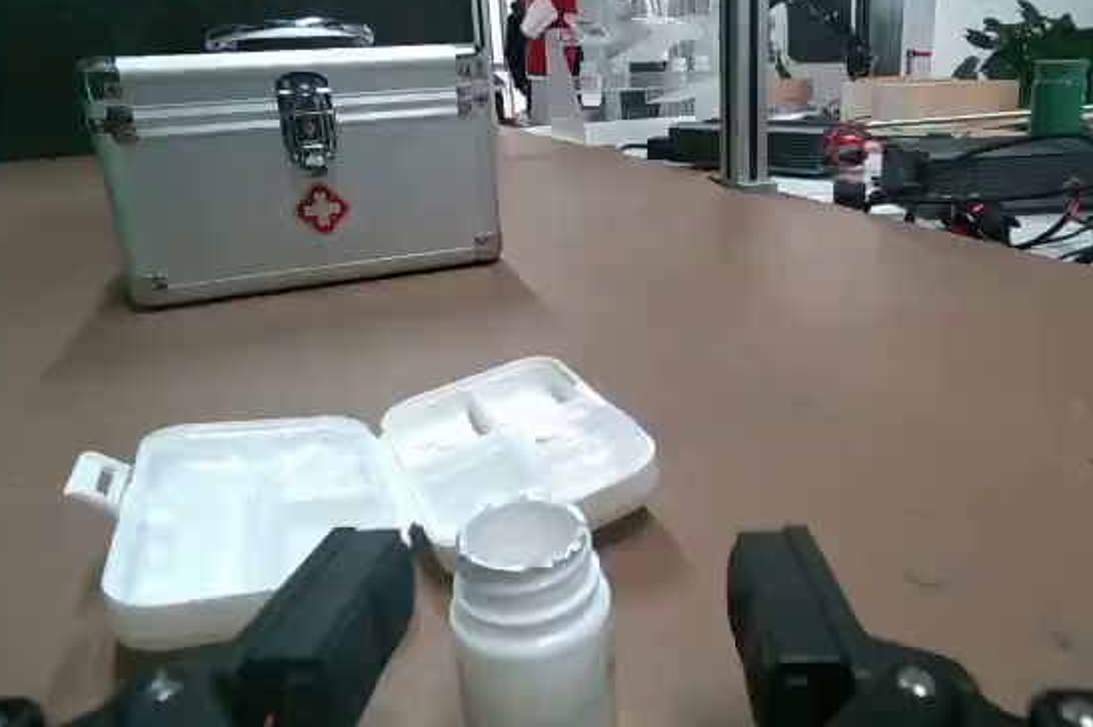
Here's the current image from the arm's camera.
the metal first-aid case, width About 9.7 inches.
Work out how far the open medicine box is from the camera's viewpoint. About 10.0 inches.
